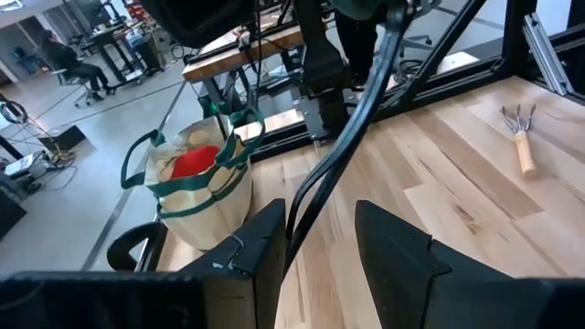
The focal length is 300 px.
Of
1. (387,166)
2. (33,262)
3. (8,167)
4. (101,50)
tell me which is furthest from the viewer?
(101,50)

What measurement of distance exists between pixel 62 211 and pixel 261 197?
2.935 m

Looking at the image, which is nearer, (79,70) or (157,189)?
(157,189)

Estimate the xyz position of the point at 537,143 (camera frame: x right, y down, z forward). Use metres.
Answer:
(0.362, -0.036, 0.436)

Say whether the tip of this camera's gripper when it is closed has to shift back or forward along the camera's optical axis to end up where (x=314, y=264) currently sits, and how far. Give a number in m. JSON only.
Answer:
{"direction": "forward", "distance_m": 0.283}

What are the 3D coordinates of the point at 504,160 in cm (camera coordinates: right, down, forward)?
(30.8, -1.0, 43.0)

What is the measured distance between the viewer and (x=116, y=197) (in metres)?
2.513

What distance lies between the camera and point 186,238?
17.04 inches

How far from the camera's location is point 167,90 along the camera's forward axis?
4.595 metres

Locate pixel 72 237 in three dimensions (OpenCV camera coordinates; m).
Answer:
(-1.706, 0.539, 2.253)

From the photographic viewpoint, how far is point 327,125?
609 millimetres

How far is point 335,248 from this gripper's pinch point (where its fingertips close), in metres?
0.310

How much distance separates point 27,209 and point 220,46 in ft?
9.010

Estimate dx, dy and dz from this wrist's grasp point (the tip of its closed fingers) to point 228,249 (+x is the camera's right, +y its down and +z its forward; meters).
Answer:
(-0.025, 0.000, -0.041)

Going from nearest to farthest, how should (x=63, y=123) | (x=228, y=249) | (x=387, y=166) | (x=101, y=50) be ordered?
(x=228, y=249)
(x=387, y=166)
(x=63, y=123)
(x=101, y=50)

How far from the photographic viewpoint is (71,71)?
4.982 metres

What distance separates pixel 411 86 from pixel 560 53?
0.299 m

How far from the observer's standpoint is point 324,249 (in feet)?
1.334

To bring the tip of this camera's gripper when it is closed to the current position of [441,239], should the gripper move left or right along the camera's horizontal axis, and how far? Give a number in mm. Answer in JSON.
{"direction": "right", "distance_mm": 172}

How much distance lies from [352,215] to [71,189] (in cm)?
341.0

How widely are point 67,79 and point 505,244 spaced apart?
254.34 inches

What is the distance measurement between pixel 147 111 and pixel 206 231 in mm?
4272

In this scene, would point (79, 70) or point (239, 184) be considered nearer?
point (239, 184)

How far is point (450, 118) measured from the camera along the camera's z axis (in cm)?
54.6

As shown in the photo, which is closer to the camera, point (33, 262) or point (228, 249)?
point (228, 249)

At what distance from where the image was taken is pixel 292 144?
620mm

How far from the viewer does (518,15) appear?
52.0 centimetres
